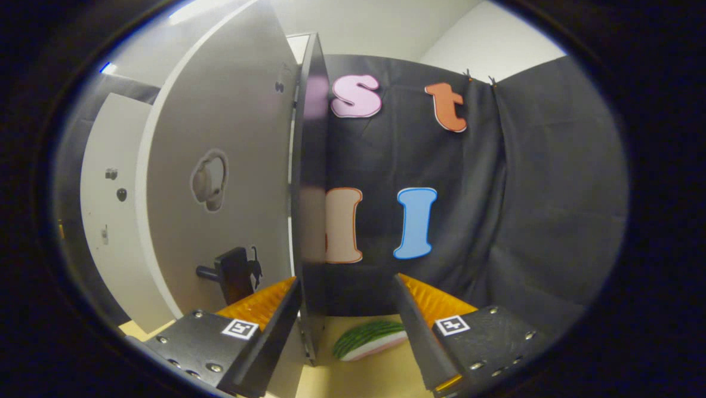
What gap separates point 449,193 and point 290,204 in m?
0.615

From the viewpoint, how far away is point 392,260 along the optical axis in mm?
692

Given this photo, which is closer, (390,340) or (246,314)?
(246,314)

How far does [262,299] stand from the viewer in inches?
3.96

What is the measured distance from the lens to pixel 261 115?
0.618 ft

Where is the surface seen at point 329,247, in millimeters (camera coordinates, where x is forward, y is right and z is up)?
(659, -84, -194)

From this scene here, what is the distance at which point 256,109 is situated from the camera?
17.6 centimetres

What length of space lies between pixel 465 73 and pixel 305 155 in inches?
39.70

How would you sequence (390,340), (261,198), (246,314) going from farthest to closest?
(390,340) → (261,198) → (246,314)

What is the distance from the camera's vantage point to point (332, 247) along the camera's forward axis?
0.661 meters

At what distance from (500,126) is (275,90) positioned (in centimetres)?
96.9

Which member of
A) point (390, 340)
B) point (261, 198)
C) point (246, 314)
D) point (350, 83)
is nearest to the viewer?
point (246, 314)

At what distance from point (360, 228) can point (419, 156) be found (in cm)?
36.9

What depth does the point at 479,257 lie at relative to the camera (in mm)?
714

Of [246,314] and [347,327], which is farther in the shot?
[347,327]

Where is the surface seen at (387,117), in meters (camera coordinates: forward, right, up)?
(0.642, 0.128, 0.340)

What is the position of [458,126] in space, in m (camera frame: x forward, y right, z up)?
(0.663, 0.443, 0.342)

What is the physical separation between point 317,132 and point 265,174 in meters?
0.259

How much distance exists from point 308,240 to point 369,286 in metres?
0.481

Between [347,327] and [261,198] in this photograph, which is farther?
[347,327]

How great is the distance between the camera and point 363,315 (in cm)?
71.0

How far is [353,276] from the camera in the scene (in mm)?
684

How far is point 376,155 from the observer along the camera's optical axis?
2.131ft
